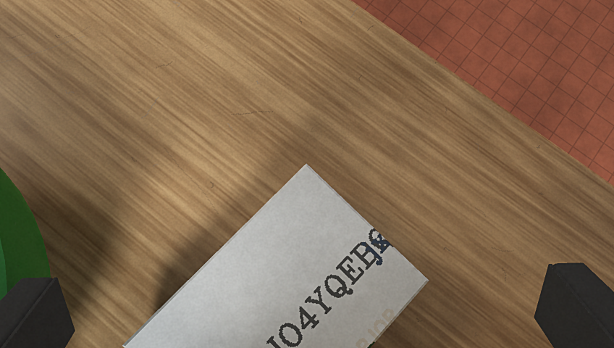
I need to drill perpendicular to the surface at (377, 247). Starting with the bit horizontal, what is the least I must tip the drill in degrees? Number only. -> 90
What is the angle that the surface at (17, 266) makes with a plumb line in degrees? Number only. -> 1
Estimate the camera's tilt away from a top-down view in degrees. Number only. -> 13
